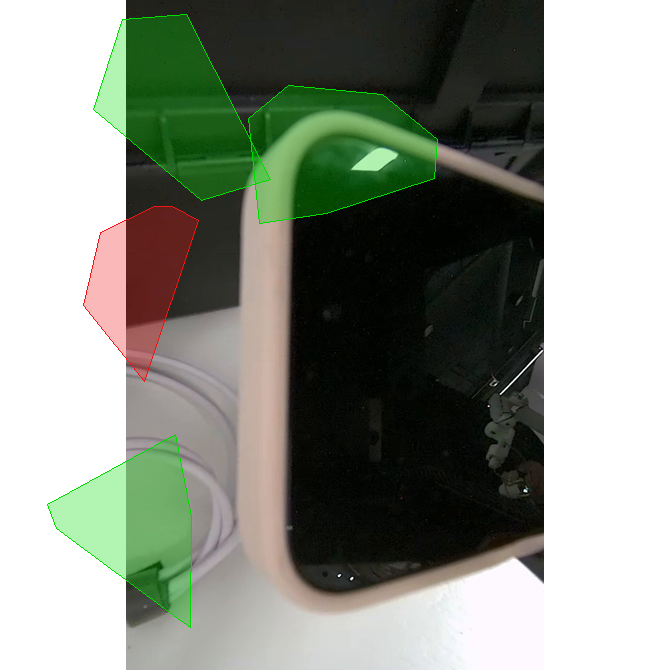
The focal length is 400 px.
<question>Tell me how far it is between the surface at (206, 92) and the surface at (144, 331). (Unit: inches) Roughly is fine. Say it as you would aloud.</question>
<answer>five inches</answer>
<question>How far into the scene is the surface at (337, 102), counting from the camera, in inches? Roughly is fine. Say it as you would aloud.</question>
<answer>six inches</answer>
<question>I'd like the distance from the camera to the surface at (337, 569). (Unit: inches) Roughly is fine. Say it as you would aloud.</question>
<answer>two inches</answer>
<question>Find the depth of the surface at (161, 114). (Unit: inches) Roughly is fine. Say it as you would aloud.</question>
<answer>five inches</answer>
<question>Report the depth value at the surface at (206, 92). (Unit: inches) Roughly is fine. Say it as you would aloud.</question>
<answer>five inches</answer>
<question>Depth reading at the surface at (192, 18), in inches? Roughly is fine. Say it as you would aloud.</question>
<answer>five inches</answer>
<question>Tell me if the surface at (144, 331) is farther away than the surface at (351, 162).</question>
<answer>yes</answer>
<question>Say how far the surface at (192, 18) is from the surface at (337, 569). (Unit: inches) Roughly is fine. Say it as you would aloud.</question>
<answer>six inches</answer>
